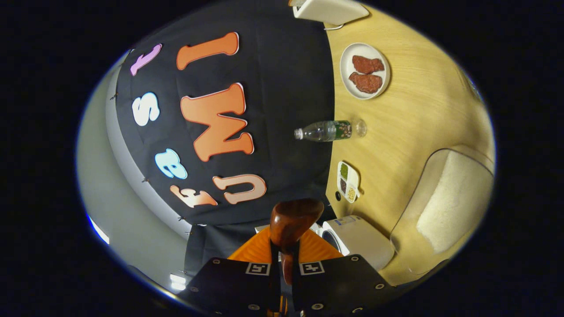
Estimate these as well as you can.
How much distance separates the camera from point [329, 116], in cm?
about 60.3 centimetres
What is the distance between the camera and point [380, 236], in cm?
about 25.8 centimetres
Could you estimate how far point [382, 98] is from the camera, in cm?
about 25.6 centimetres
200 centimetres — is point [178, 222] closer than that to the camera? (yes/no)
yes
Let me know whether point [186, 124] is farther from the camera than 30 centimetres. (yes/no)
yes
